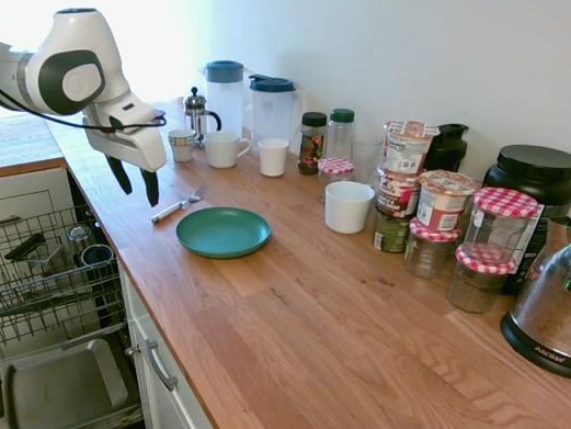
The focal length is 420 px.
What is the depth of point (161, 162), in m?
0.743
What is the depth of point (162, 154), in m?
0.739
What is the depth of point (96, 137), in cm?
80.8
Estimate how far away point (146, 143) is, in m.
0.710
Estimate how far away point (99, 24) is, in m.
0.637
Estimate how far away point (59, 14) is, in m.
0.617
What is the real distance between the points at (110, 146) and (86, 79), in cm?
18.0
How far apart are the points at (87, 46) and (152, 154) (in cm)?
18.5
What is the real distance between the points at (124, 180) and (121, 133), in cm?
16.5
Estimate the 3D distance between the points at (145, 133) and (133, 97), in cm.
7.3
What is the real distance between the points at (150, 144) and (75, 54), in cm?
17.2
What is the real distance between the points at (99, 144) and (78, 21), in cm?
24.0
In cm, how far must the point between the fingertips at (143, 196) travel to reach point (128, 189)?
4.1
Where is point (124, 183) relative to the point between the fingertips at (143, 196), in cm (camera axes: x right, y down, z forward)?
-3.9, -2.8, 0.3
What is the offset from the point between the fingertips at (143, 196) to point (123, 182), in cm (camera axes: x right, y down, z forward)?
-4.1, -2.9, 0.0
